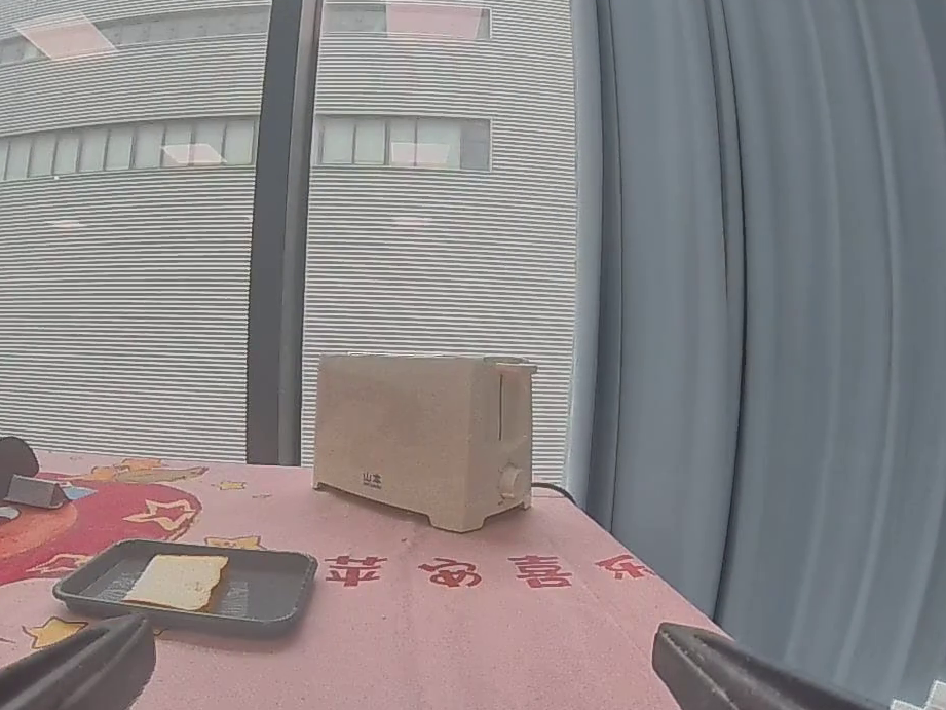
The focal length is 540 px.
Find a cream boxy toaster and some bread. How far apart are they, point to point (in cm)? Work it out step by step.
Cream boxy toaster: pixel (431, 435), depth ≈ 50.0 cm
Bread: pixel (185, 583), depth ≈ 31.9 cm
Gap in the image plane ≈ 18.3 cm
Depth gap = 50.0 − 31.9 = 18.1 cm
Total distance = √(gap in the image plane² + depth gap²) = √(18.3² + 18.1²) = 25.7 cm
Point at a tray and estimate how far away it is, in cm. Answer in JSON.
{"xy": [260, 599], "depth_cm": 32.5}
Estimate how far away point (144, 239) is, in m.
1.111
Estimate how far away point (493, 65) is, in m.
1.035
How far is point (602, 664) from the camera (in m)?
0.263
